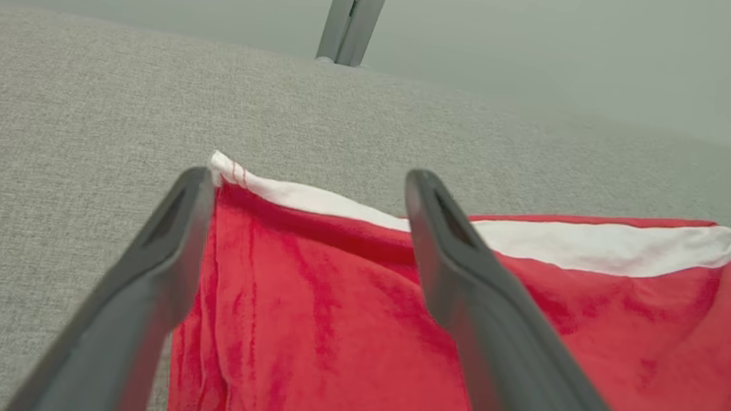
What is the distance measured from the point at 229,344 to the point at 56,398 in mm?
116

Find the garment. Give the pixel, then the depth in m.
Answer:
(354,353), 0.192 m

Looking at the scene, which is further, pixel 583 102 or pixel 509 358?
pixel 583 102

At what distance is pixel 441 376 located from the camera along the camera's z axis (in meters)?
0.197

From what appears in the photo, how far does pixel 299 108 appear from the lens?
334 mm

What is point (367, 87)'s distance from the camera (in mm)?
409

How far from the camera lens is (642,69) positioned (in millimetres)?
901

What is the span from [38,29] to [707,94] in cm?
111.5

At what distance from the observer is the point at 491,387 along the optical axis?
0.072 meters

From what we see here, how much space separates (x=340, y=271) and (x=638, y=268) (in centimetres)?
16.3

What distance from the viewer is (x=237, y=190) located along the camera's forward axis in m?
0.218

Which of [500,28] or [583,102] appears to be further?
[583,102]

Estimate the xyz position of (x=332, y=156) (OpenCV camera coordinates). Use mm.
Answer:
(-20, -31, 303)

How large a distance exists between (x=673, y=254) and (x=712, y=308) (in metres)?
0.038

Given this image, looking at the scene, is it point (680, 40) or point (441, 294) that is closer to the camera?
point (441, 294)

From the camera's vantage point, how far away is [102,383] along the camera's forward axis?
60 mm

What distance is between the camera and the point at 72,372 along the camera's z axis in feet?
0.191

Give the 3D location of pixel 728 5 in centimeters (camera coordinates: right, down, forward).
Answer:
(60.7, -33.7, 84.6)
